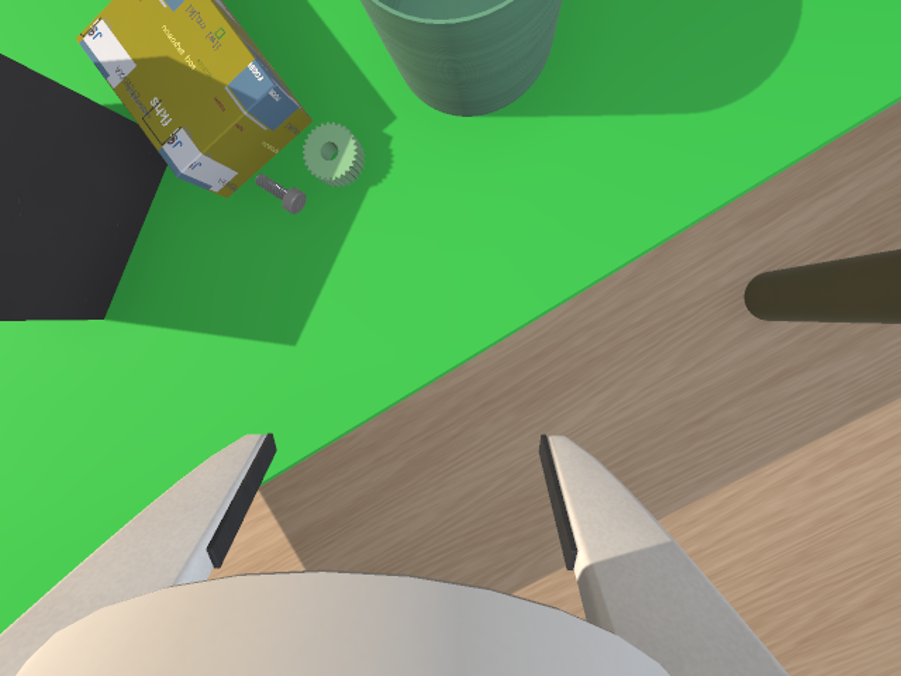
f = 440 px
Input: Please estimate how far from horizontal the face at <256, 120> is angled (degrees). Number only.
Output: 90
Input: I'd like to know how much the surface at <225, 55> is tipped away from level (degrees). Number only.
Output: 0
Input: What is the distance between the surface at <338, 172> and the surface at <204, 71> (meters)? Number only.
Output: 0.085
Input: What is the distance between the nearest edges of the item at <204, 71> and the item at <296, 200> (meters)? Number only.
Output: 0.008
